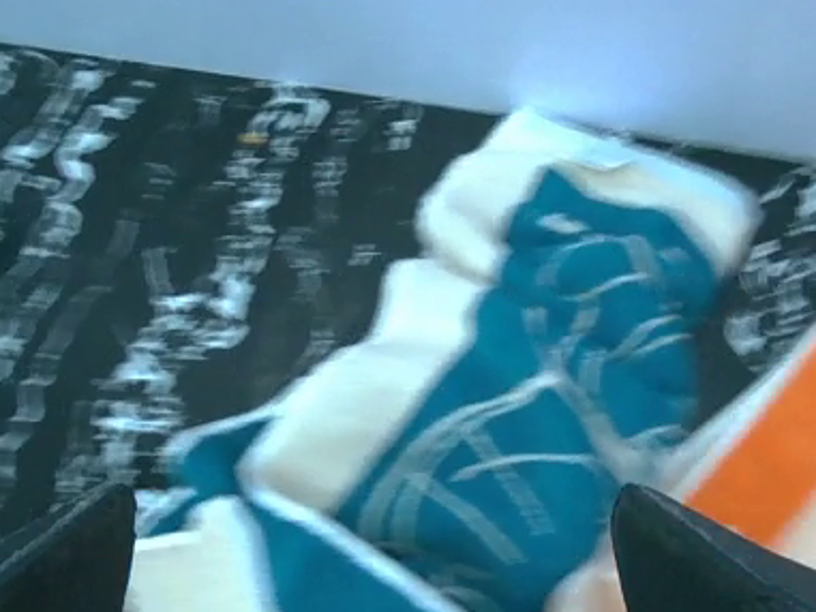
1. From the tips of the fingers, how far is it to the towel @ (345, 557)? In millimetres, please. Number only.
200
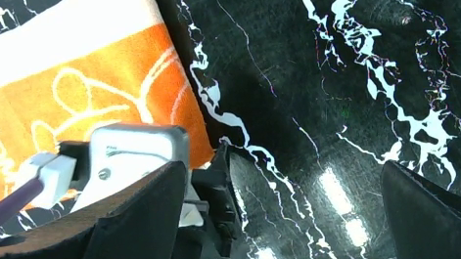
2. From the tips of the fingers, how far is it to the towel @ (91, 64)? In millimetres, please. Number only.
274
